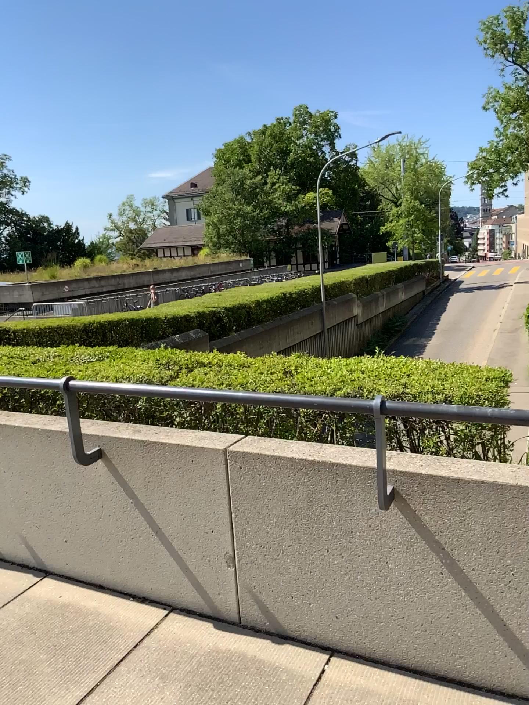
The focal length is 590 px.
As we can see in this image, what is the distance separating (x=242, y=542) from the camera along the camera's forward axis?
2.40 m

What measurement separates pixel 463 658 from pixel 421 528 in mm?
488

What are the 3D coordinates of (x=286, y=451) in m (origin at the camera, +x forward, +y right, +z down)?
(2.26, 0.09, 0.41)

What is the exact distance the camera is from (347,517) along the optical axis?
2168 mm

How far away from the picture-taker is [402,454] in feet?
6.81

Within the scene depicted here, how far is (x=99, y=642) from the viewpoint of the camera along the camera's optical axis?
239 cm

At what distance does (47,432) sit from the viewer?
2838mm

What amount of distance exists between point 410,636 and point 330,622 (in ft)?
1.02

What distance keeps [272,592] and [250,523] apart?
303 mm

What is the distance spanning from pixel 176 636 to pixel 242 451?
83cm

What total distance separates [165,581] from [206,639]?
0.36 m

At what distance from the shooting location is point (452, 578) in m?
2.03

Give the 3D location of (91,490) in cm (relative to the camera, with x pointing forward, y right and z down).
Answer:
(275, -81, 68)

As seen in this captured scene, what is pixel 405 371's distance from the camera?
3289mm

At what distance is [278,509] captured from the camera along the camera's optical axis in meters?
2.29

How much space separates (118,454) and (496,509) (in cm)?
158

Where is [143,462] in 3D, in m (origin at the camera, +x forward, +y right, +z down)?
(2.57, -0.53, 0.52)

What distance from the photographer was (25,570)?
299 centimetres
